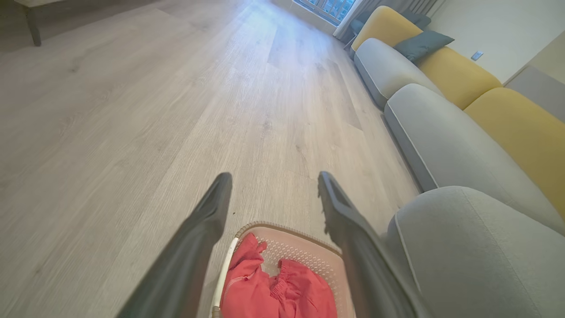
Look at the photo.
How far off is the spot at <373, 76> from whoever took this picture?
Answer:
2108 mm
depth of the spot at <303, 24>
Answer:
3081 mm
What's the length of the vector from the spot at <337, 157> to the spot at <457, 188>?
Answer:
524 mm
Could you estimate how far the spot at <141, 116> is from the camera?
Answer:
721 mm
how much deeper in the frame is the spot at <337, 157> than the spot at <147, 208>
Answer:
551 mm
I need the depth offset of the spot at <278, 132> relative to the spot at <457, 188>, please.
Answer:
371 mm
